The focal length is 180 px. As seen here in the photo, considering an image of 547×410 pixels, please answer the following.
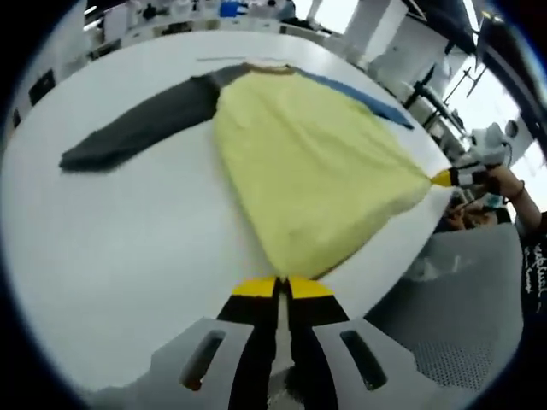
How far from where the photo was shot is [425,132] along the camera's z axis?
0.493m

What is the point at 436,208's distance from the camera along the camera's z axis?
0.850ft

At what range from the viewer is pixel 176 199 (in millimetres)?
148

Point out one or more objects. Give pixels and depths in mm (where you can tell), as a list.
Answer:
- blue sleeve (358, 92): 418 mm
- grey sleeve (137, 128): 169 mm
- white table (112, 230)

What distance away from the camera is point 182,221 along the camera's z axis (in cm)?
14.0

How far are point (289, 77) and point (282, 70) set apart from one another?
0.034 m

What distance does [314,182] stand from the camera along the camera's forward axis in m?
0.179

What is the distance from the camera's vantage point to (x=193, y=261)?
0.417 feet

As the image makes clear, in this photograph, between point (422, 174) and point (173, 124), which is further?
point (422, 174)

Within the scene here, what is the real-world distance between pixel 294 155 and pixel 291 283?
5.32 inches

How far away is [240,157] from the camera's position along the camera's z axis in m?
0.178

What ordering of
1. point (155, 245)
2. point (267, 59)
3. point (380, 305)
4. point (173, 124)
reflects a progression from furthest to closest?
point (267, 59) > point (173, 124) > point (380, 305) > point (155, 245)

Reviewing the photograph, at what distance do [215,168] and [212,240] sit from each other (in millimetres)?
75

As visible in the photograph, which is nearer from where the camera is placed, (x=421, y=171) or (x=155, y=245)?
(x=155, y=245)

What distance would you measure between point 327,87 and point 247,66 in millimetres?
191

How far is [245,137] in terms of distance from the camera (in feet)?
0.623

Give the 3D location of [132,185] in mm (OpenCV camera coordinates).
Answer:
(-151, -15, 139)

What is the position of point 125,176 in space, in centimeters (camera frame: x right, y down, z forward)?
(-16.6, -2.6, 14.0)
